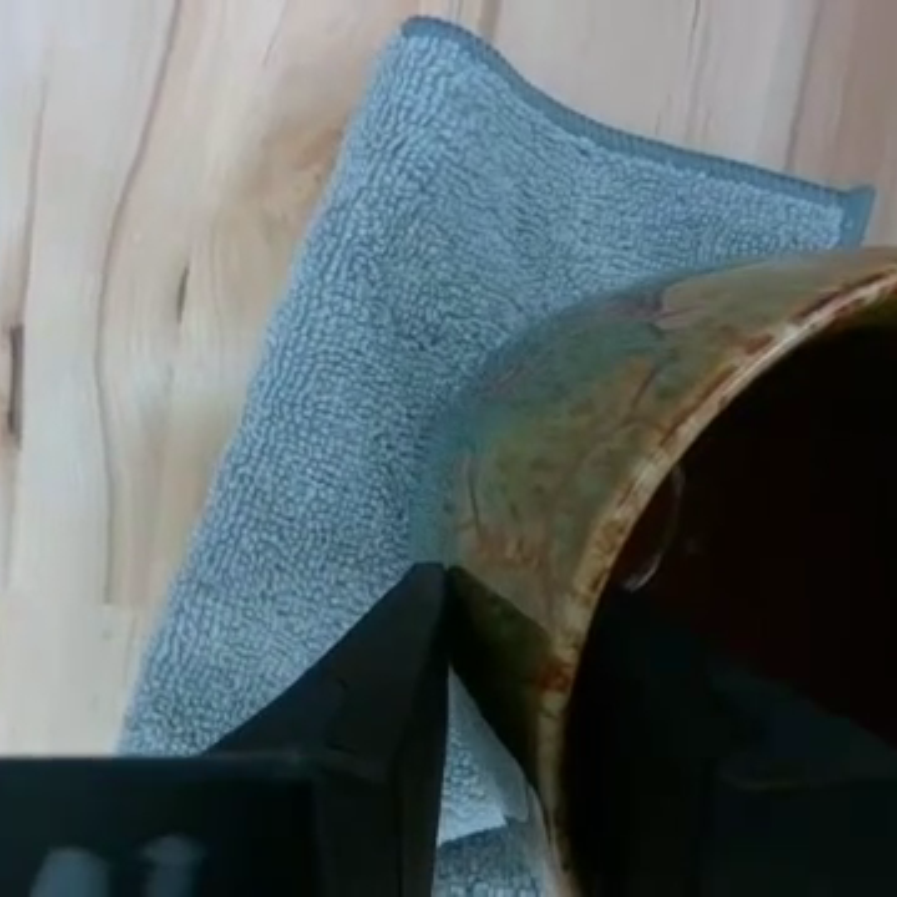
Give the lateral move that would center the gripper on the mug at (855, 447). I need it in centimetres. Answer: right: 7.0
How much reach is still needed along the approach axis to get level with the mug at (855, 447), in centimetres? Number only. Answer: 4.4
